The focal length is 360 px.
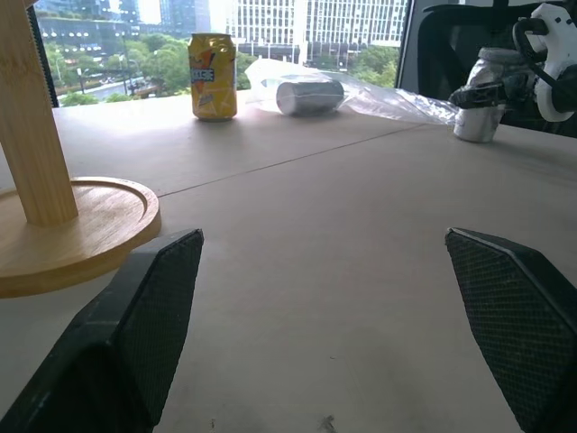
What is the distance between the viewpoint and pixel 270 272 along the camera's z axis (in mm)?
197

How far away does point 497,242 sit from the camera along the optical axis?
0.08m

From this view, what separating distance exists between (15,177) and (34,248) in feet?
0.15

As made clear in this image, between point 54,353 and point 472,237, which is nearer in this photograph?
point 54,353

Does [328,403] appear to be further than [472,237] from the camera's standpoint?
Yes

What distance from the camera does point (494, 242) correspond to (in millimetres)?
82

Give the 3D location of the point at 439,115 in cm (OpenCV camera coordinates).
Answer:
(24.3, -16.5, 57.7)

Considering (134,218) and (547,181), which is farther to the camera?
(547,181)

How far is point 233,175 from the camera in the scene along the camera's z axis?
325 millimetres

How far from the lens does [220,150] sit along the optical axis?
0.39 meters

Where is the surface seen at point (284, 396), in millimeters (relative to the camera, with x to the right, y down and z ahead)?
(-2, 66, 130)

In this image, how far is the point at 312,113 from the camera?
58.7cm

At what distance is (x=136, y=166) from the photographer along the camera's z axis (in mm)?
332

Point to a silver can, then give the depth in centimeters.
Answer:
(477, 122), 47.7 centimeters

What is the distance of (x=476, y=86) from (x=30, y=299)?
51.3cm

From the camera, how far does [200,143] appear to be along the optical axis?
1.367 feet

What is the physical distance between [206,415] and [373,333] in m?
0.08

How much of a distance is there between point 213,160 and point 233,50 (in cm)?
21.7
